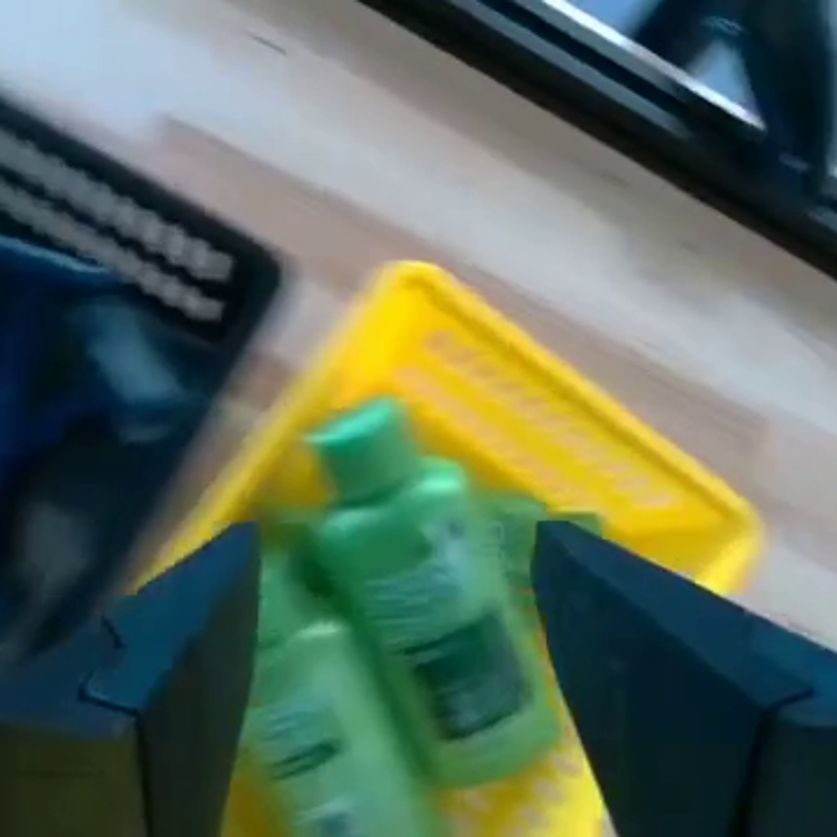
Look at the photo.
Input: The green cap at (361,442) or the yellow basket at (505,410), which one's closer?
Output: the green cap
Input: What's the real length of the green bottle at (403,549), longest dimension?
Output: 9.2 centimeters
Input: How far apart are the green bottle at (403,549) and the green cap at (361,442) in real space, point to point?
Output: 2.5 centimeters
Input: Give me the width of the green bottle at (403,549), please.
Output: 3.5 centimeters
